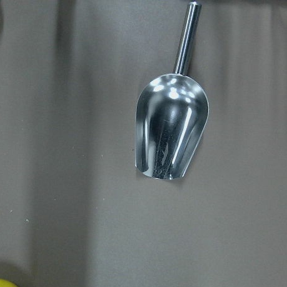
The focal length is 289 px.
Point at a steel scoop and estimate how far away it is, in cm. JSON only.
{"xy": [170, 134], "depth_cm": 40.6}
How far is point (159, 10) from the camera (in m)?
0.430
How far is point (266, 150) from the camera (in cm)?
43.3
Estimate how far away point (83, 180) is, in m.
0.424
